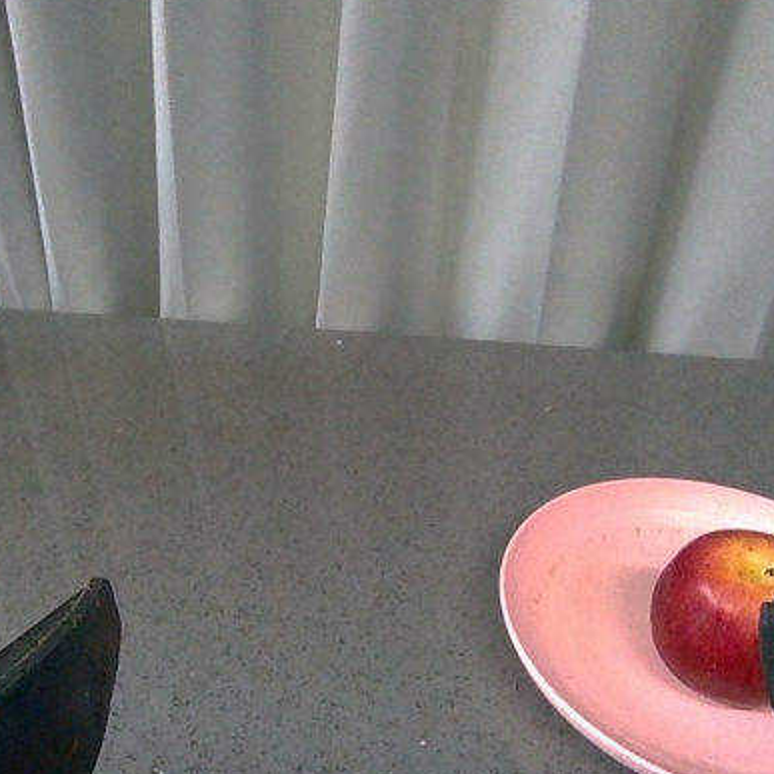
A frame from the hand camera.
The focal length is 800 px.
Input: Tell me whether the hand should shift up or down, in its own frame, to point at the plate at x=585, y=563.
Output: down
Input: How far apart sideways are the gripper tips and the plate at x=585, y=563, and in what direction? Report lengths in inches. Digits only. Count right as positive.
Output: 4.8
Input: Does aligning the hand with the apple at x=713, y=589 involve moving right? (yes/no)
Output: yes
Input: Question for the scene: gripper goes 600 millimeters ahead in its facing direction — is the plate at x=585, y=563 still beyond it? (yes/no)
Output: no
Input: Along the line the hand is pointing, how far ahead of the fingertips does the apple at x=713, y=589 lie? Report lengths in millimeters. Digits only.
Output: 201
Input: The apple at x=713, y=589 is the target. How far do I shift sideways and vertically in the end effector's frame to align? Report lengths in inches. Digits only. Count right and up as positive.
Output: 6.0, -6.6
